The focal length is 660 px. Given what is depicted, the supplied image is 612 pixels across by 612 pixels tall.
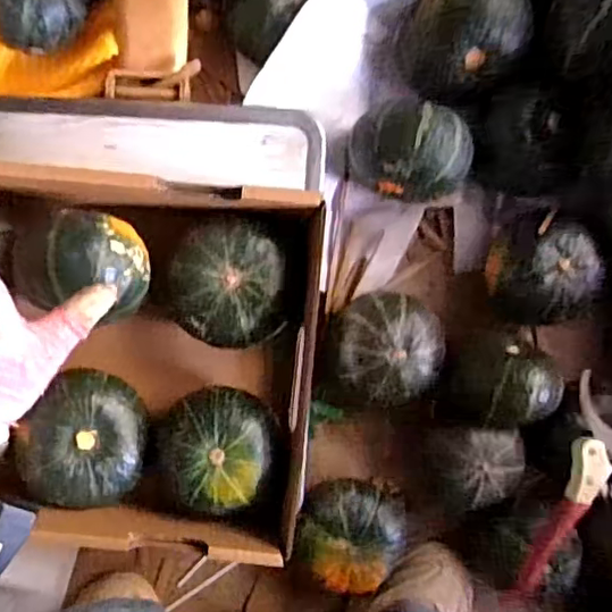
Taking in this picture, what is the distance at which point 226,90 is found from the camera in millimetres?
623

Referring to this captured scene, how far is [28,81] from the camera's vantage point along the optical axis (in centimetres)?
56.4

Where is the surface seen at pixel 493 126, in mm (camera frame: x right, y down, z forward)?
(154, -149, 625)

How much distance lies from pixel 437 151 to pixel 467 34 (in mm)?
98

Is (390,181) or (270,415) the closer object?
(270,415)

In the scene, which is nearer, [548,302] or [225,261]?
[225,261]

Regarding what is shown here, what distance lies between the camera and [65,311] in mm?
375

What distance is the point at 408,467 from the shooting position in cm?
62.7

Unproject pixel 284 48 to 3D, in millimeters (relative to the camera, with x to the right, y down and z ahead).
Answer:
(-23, -198, 552)

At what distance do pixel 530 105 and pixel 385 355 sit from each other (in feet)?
0.78

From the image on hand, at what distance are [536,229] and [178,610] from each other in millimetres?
472

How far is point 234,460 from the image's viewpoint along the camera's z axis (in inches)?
17.89

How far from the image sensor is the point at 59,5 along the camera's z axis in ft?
1.72

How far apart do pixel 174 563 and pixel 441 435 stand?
0.931 feet

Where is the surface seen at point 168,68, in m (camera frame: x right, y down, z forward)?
(-0.119, -0.194, 0.567)

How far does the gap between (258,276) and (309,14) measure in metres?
0.22

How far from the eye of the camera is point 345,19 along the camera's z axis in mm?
579

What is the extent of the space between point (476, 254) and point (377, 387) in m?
0.16

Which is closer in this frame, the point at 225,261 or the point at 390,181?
the point at 225,261

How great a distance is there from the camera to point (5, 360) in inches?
13.63

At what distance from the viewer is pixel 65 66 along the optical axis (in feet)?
1.83
